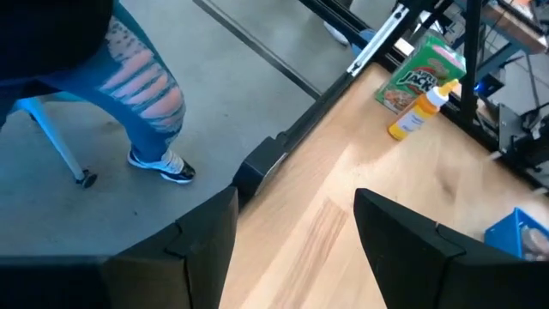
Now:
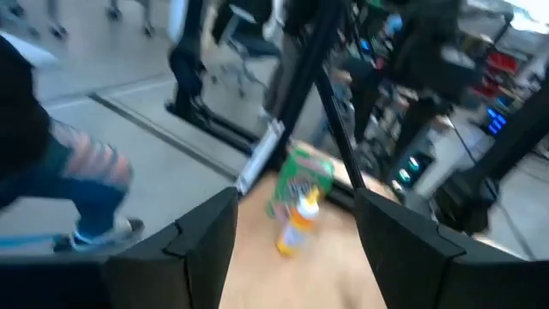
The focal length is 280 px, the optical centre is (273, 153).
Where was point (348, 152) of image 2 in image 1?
[475, 51]
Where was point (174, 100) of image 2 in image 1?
out of view
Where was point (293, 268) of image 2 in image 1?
[401, 150]
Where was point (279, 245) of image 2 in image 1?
[390, 128]
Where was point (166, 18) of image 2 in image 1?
out of view
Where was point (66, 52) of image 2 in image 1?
out of view
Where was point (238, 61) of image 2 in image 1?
out of view
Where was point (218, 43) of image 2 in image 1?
out of view
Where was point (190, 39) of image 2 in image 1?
out of view
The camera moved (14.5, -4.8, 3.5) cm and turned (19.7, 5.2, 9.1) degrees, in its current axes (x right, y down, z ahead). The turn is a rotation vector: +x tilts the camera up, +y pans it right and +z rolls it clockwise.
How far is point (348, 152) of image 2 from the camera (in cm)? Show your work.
Match in image 1: (475, 51)
Lens distortion: small
With the camera's turn undone = (475, 51) rotated by (-19.7, -5.2, -9.1) degrees = (417, 129)
Disparity in x = 417 - 348 = 69 px
Pixels from centre = 417 - 273 = 144 px
Depth = (focal length * move right - pixels from centre * move ahead) / disparity = (280 * 14.5 - 144 * 3.5) / 69 = (4060 - 504) / 69 = 3556 / 69 = 51.5 cm
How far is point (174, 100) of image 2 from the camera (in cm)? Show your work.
Match in image 1: out of view, so can't triangulate
Estimated depth ~ 64.1 cm
